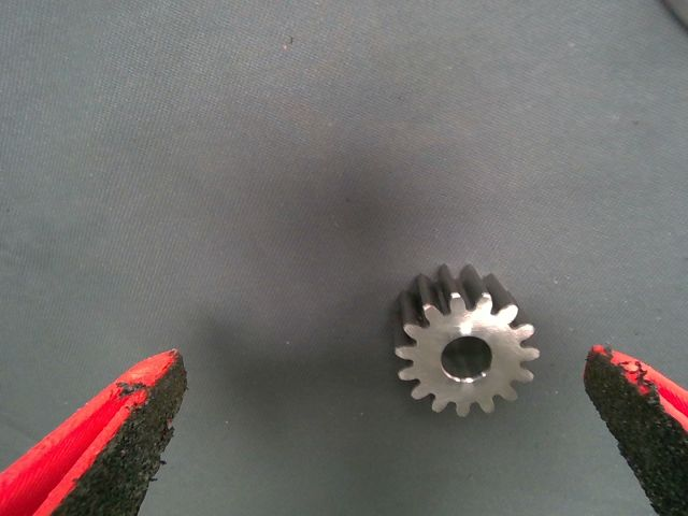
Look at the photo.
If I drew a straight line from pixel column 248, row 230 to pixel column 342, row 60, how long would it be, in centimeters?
About 5.5 centimeters apart.

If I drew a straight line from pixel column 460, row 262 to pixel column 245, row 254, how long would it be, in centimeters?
About 6.6 centimeters apart.

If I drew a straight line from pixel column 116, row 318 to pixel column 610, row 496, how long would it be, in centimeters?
About 18.7 centimeters apart.

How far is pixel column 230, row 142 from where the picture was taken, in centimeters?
It's 11.7 centimeters away.

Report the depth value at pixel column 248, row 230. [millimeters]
About 125 millimeters.

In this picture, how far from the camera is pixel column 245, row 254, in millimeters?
It's about 128 millimeters away.

